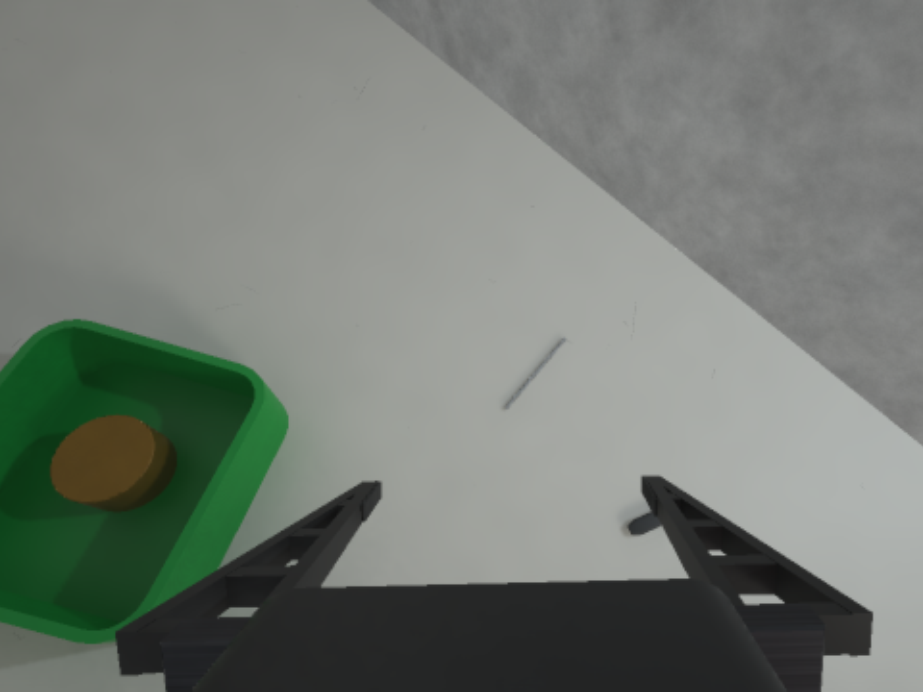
**sideways move needed to align with the bin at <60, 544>? (Unit: cm) Use signs: + is left.**
27.9

**How much farther forward along the gripper's axis is the plug than the fingertips? (Unit: cm)**
21.0

**How far off is the driver bit from the hand's fingertips? (Unit: cm)**
26.9

**how far from the cylinder are the gripper tips right now
(Unit: cm)**
29.8

**Teleop here — fingers closer to the point at <547, 525> or the point at <106, 329>?**
point at <547, 525>

**How much reach is still needed along the approach axis to get level with the bin? (Unit: cm)**
16.1

**Left or right of the claw is the plug?**
right

